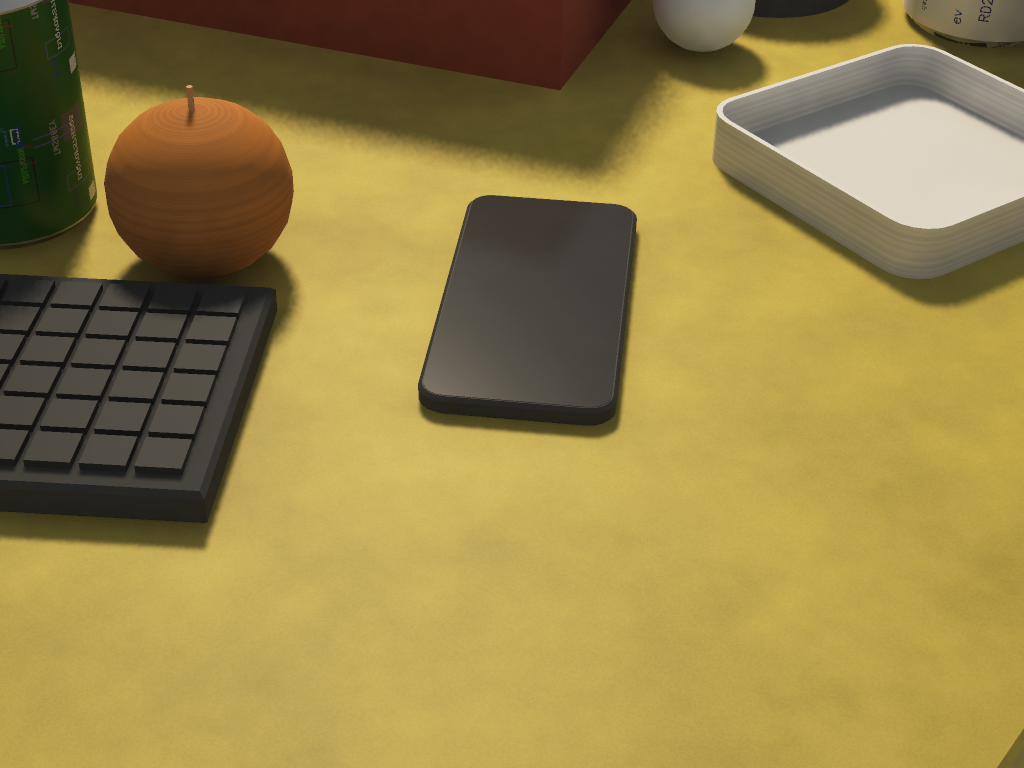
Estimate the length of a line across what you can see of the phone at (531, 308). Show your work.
Real size ≈ 7.4 cm
Opposite edges: (441, 299), (625, 319)
Size in pixels = sqrt((625 - 441)^2 + (319 - 299)^2) = 185 px
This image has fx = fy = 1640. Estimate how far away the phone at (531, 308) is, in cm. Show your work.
Distance from the camera = focal length * real size / size in pixels = 1640 * 7.4 / 185 = 65.6 cm
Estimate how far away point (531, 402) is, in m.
0.60
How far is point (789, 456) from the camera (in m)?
0.59
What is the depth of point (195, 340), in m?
0.61
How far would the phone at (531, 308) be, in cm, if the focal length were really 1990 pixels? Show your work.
Distance from the camera = focal length * real size / size in pixels = 1990 * 7.4 / 185 = 79.6 cm
